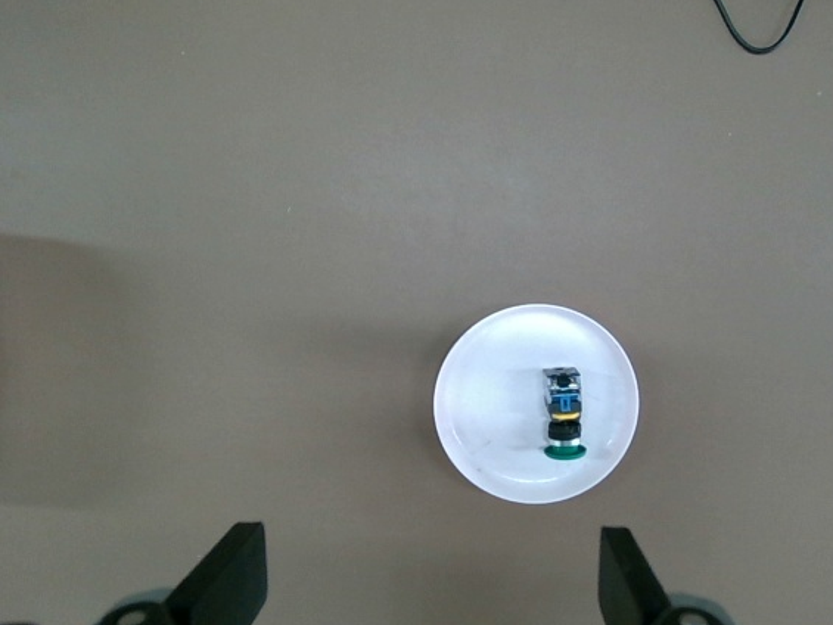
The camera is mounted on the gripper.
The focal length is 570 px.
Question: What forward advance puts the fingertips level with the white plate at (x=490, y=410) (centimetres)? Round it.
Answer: 36 centimetres

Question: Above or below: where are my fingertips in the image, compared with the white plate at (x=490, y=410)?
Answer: below

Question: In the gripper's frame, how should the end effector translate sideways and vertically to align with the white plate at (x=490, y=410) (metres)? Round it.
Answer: 0.03 metres right and 0.05 metres down

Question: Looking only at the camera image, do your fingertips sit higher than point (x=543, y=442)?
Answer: no

